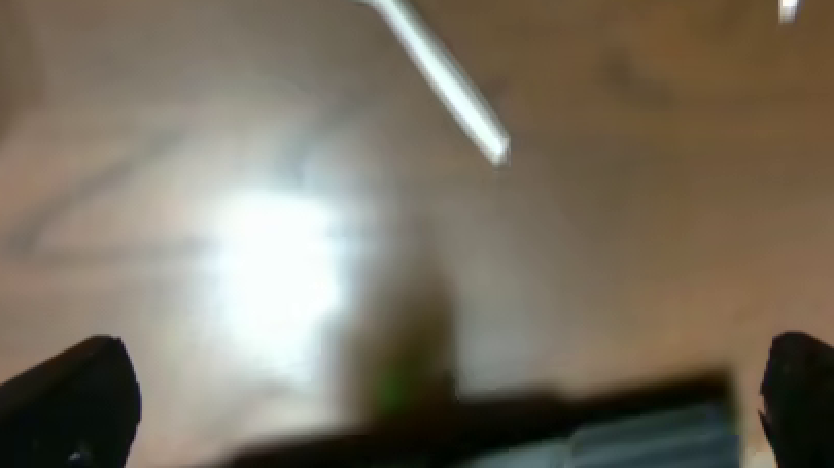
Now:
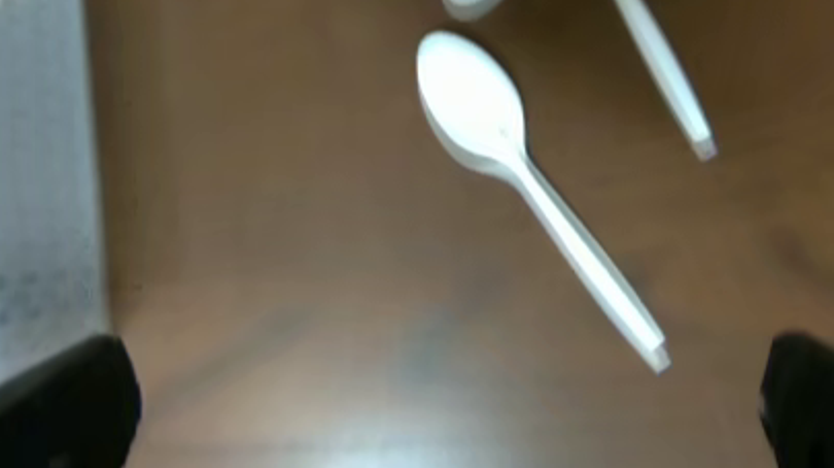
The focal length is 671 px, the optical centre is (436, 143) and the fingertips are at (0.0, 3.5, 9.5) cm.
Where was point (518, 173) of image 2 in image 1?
out of view
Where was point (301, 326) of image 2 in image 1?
[177, 140]
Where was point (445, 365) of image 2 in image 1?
[318, 166]
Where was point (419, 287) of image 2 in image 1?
[288, 102]
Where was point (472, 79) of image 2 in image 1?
out of view
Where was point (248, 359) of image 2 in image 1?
[127, 173]
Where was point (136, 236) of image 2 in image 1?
out of view
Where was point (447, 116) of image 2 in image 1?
out of view
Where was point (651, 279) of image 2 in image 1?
[502, 88]
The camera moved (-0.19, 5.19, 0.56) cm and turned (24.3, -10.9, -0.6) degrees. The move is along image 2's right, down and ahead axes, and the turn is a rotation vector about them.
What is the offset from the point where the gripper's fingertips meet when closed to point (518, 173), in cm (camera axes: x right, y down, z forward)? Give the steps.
In image 1: out of view, so can't triangulate
Depth ≈ 30.1 cm
Right of the camera = (x − centre x) × depth ÷ focal length = (518 − 436) × 30.1 ÷ 671 = 3.7 cm
Down from the camera = (y − centre y) × depth ÷ focal length = (173 − 143) × 30.1 ÷ 671 = 1.3 cm
From the fingertips = (right, down, depth) − fingertips = (3.7, 1.3, 30.1) − (0.0, 3.5, 9.5) = (3.7, -2.2, 20.6) cm
Would the fingertips close on that exact spot? no
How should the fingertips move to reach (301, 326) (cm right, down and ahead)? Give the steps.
In image 1: (177, 140)
Lens distortion: small
Corrected for the turn = (177, 140) rotated by (-24.3, 10.9, 0.6) degrees = (299, 432)
Disparity in y = 432 − 326 = 106 px
Pixels from centre = 432 − 143 = 289 px
Depth = (focal length × move down − pixels from centre × move ahead) ÷ disparity = (671 × 5.19 − 289 × 0.56) ÷ 106 = (3482.49 − 161.84) ÷ 106 = 3320.65 ÷ 106 = 31.3 cm
Right of the camera = (x − centre x) × depth ÷ focal length = (301 − 436) × 31.3 ÷ 671 = -6.3 cm
Down from the camera = (y − centre y) × depth ÷ focal length = (326 − 143) × 31.3 ÷ 671 = 8.5 cm
From the fingertips = (right, down, depth) − fingertips = (-6.3, 8.5, 31.3) − (0.0, 3.5, 9.5) = (-6.3, 5.0, 21.8) cm
Would the fingertips close on that exact spot? no
